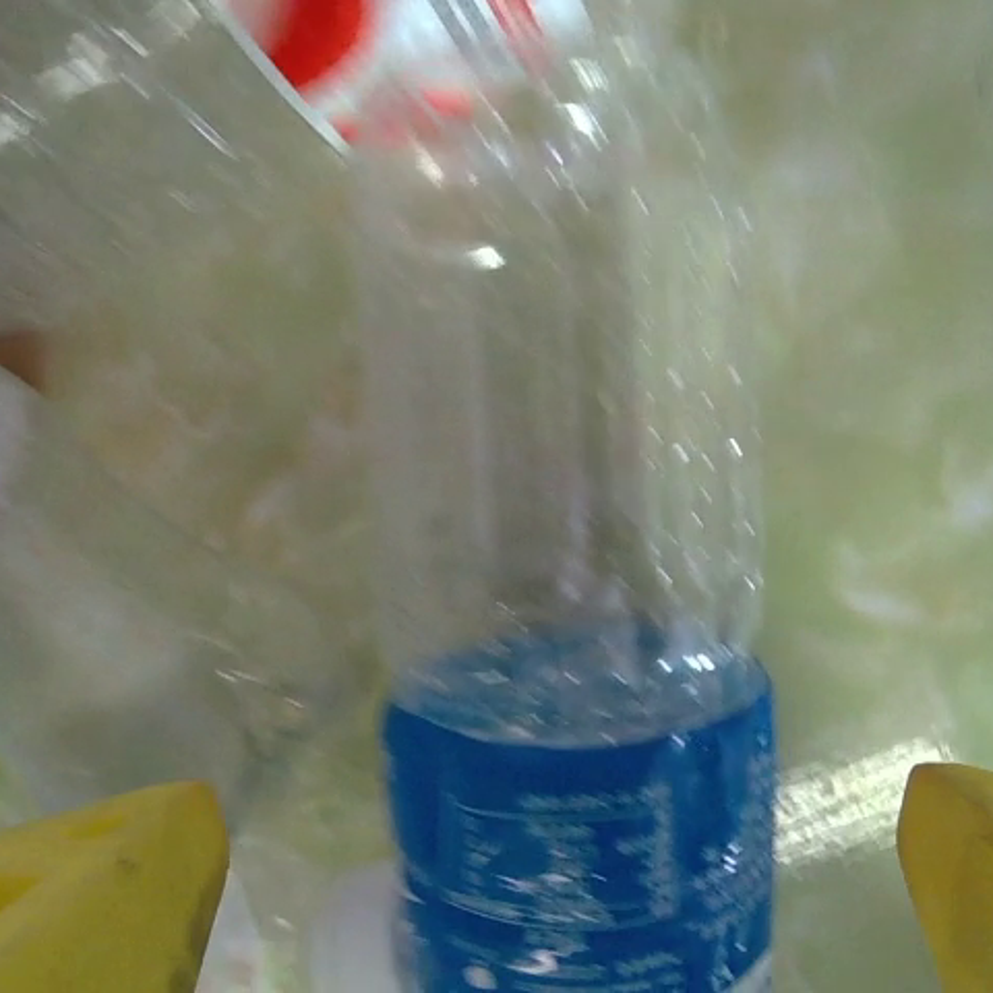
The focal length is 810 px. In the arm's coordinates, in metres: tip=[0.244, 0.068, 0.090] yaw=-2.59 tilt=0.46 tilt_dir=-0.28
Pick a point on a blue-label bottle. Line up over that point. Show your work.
Blue-label bottle: at (578, 828)
Going straight down, the gripper lands at: (604, 747)
Gap right in the picture ≈ -0.003 m
Gap up in the picture ≈ -0.011 m
Picture right, in the arm's axes = (cos(yaw), sin(yaw)) = (cos(-2.59), sin(-2.59)) = (-0.852, -0.524)
Picture up, in the arm's axes = (-sin(yaw), cos(yaw)) = (0.524, -0.852)
Move = gap right × picture right + gap up × picture up = -0.003 × (-0.852, -0.524) + (-0.011) × (0.524, -0.852) = (-0.003, 0.011) m
Target = tip + move = (0.244, 0.068) + (-0.003, 0.011) = (0.241, 0.079) m
Length of the move = √((-0.003)² + 0.011²) = 0.011 m
Lined up before the move (within 0.02 m)? 0.011 < 0.02, so yes
